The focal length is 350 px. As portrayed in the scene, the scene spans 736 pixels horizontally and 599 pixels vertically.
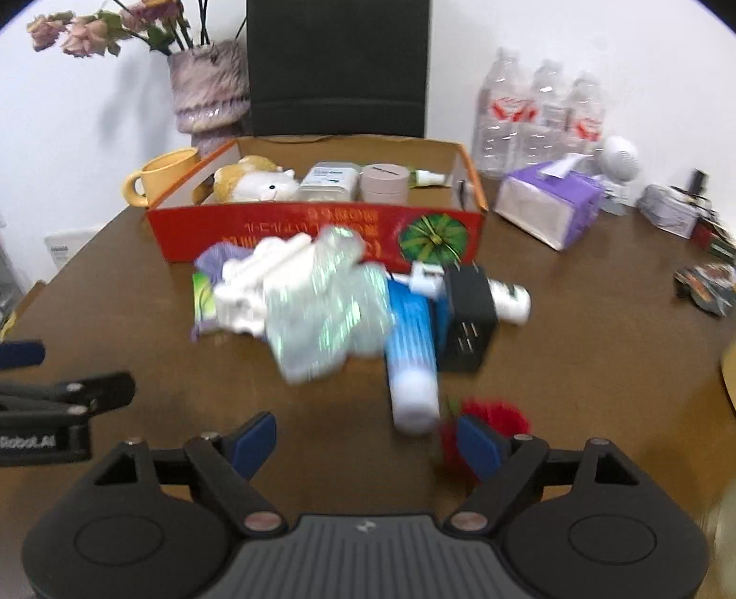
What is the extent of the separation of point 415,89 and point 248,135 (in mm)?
299

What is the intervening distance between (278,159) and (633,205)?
64.0 cm

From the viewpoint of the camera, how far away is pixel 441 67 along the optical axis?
45.9 cm

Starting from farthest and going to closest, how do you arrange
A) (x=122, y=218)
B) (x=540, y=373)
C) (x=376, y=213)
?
(x=122, y=218) → (x=376, y=213) → (x=540, y=373)

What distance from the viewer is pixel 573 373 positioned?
0.765ft

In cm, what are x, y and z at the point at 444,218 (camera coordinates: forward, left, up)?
(27.1, -6.1, 6.5)

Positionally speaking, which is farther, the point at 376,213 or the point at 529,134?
the point at 529,134

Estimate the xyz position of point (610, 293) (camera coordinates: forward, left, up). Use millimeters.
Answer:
(310, -258, 13)

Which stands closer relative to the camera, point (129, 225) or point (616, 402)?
point (616, 402)

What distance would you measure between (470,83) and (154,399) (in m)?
0.58

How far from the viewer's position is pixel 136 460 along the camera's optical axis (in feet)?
0.21

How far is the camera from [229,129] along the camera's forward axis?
1.609 feet

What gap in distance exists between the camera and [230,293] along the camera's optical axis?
0.735ft

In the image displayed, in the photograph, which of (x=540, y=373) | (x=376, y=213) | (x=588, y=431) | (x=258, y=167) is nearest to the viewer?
(x=588, y=431)

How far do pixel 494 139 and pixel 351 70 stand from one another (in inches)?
9.37

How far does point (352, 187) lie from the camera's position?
383 mm

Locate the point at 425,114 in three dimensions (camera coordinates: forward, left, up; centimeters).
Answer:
(41.5, -7.5, 24.5)

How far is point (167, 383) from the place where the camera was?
0.739 ft

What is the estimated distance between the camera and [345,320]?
0.615 feet

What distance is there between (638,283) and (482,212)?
0.791ft

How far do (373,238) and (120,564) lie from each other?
28.0 centimetres

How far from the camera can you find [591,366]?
23.8cm

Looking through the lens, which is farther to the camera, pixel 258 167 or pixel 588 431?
pixel 258 167
